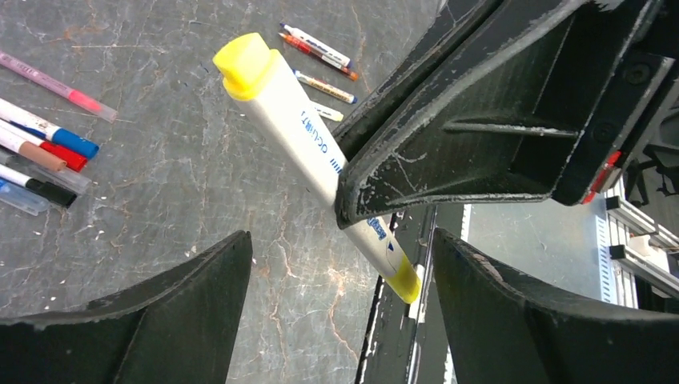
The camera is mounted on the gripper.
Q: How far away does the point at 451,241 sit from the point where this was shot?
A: 12.2 centimetres
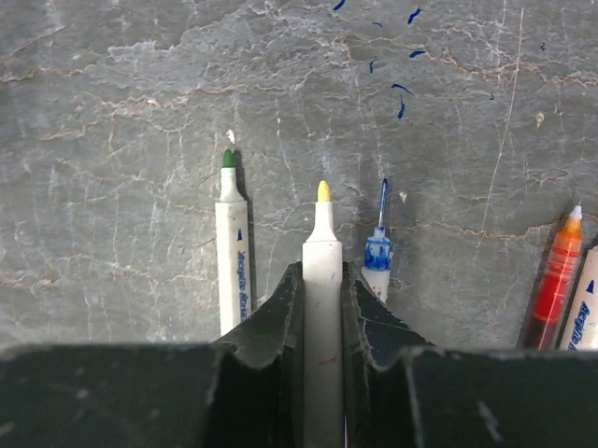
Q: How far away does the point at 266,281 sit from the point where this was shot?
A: 17.1 centimetres
